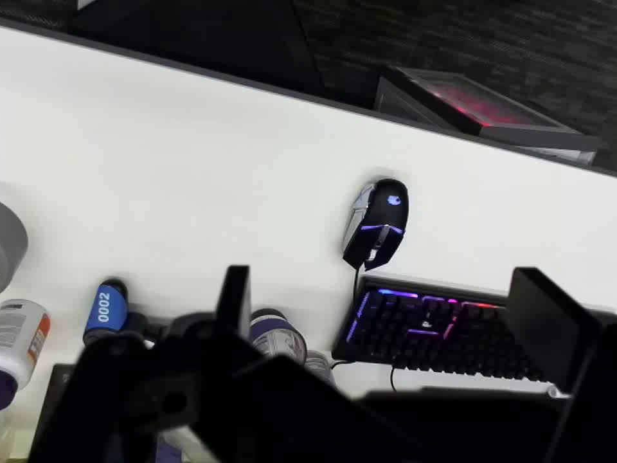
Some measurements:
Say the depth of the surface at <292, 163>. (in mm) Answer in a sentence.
The surface at <292, 163> sits 504 mm from the camera.
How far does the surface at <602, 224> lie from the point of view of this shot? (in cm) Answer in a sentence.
The camera is separated from the surface at <602, 224> by 64.1 cm.
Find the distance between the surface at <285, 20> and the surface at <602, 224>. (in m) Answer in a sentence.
From the surface at <285, 20> to the surface at <602, 224> it is 0.848 m.
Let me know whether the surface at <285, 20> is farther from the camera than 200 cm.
nope
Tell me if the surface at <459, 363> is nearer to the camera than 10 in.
nope
